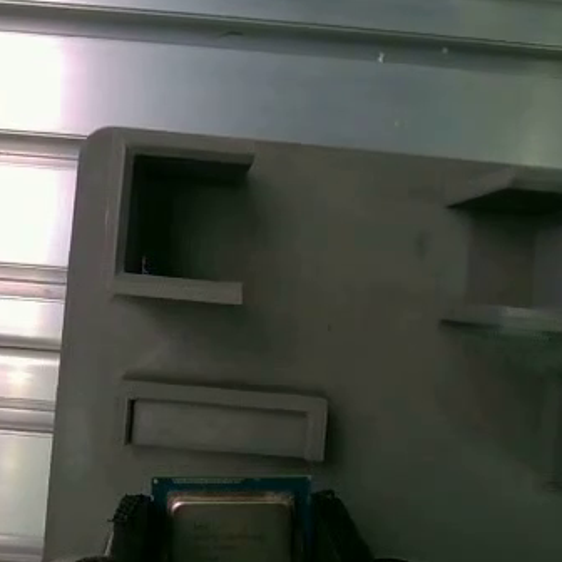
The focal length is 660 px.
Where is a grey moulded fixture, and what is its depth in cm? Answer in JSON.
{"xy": [552, 238], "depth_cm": 18.2}
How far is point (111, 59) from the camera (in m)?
0.20
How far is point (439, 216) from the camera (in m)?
0.19
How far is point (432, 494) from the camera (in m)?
0.19
